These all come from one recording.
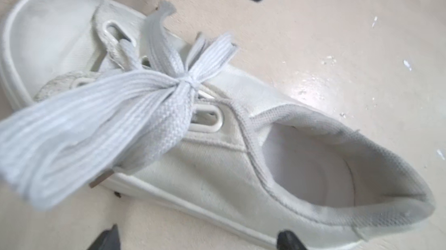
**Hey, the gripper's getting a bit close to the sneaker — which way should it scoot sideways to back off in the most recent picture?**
right

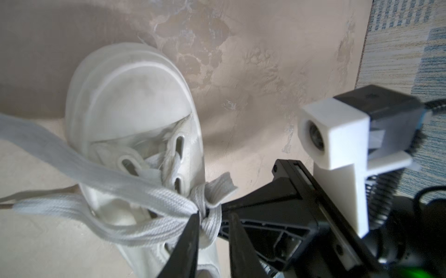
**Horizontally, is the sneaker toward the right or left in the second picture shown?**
left

